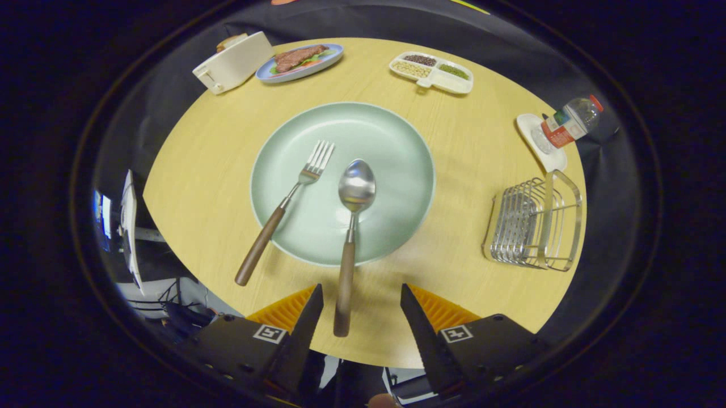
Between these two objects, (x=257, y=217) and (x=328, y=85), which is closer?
(x=257, y=217)

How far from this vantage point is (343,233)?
0.183 metres

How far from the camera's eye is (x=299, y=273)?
181mm

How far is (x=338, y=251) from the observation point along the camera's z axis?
174 millimetres

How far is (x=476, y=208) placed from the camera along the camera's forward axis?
18.8cm

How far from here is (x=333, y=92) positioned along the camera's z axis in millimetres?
238

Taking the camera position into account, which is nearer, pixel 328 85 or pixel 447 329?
pixel 447 329

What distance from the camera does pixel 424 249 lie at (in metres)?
0.181

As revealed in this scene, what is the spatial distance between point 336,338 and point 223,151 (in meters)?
0.360

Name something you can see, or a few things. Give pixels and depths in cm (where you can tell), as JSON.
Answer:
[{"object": "pale green plate", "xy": [391, 153], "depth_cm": 19.9}, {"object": "wire cutlery holder", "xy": [533, 226]}, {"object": "round wooden table", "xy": [215, 170], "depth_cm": 21.0}, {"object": "spoon", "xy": [353, 226], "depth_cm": 17.8}, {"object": "fork", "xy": [286, 204], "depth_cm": 17.4}, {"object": "plastic bottle", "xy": [567, 122]}]

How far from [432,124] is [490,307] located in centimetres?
29.6

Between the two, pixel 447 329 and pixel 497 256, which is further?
pixel 497 256

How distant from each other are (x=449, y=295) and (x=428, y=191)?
13.6 centimetres

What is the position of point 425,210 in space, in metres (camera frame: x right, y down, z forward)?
(0.053, 0.003, 0.164)

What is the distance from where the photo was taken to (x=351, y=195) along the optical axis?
0.181m

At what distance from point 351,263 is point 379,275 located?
4.2cm

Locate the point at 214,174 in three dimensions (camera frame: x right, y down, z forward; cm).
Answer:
(-24.6, -6.0, 20.9)

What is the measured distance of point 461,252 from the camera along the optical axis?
0.178 m
